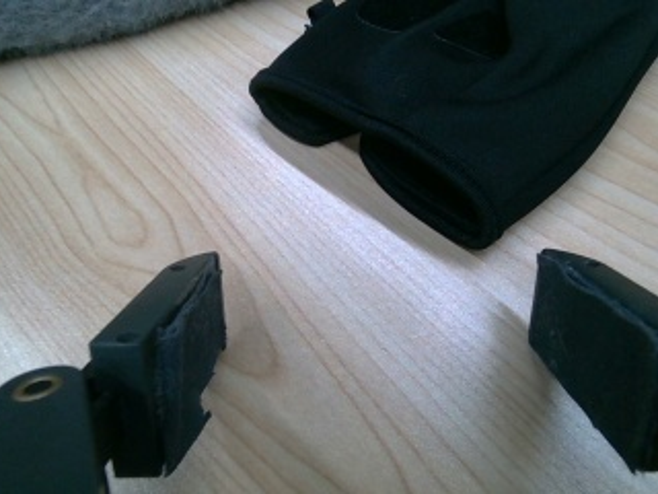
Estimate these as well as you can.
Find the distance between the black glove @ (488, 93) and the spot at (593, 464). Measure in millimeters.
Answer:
That's roughly 91 mm.
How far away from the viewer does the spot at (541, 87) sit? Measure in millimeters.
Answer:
Roughly 120 mm from the viewpoint.
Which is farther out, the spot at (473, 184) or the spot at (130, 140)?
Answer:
Probably the spot at (130, 140).
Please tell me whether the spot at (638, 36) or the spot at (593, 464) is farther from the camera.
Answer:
Farther: the spot at (638, 36)
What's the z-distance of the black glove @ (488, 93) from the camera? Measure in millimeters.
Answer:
It's 119 mm away.
